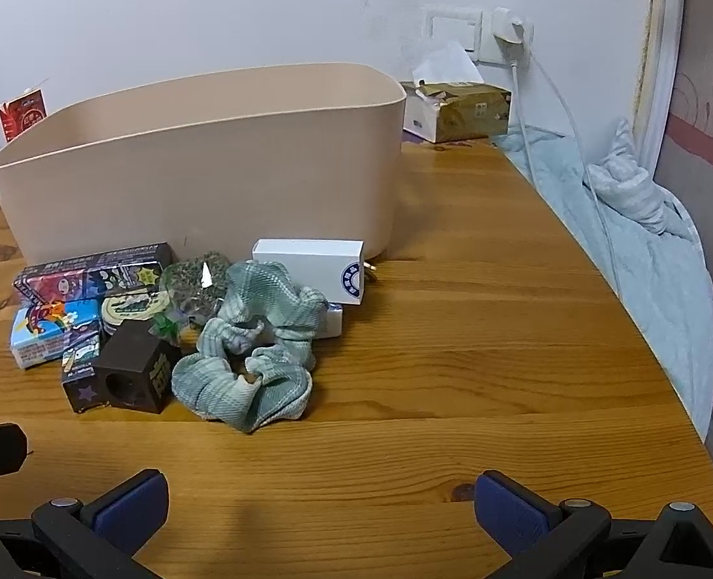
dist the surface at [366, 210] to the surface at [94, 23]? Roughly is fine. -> Approx. 655 mm.
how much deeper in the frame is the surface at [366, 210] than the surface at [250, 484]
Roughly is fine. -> Approx. 110 mm.
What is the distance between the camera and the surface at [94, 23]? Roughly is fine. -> Approx. 609 mm.
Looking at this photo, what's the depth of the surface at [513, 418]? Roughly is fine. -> Approx. 229 mm.
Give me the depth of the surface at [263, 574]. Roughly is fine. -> Approx. 160 mm.
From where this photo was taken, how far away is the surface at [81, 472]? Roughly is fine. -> Approx. 197 mm.
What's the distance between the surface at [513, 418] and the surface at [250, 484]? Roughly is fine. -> Approx. 134 mm.
